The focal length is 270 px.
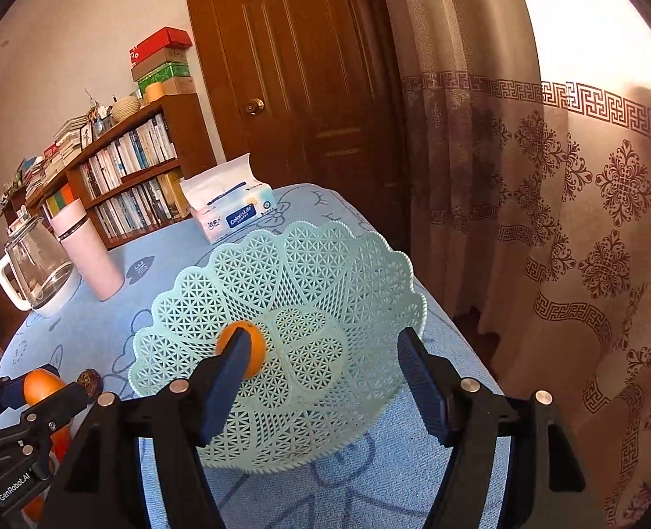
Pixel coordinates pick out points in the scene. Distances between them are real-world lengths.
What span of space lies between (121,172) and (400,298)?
1368 millimetres

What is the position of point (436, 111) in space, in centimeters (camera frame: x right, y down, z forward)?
(29.8, -40.8, 59.2)

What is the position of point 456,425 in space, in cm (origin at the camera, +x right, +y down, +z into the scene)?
(3.7, 4.6, 6.0)

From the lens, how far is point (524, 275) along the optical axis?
1.760 ft

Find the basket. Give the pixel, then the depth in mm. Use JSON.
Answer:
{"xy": [368, 257], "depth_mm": 214}

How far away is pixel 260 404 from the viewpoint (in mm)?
170

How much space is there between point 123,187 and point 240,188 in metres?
0.992

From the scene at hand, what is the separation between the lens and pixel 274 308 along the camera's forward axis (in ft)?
0.815

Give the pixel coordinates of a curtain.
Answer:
[565, 239]

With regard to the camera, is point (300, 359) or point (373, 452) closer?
point (373, 452)

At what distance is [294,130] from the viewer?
1.012 m

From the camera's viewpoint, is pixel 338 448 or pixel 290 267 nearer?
pixel 338 448

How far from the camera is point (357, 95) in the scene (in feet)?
3.013

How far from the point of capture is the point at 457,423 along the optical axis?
0.198ft

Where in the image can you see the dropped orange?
[254,348]

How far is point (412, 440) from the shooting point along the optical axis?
13.1cm

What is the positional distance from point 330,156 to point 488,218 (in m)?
0.672

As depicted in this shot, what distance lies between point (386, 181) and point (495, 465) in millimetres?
1124

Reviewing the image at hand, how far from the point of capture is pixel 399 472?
0.379 feet

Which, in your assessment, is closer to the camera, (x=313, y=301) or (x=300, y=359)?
(x=300, y=359)
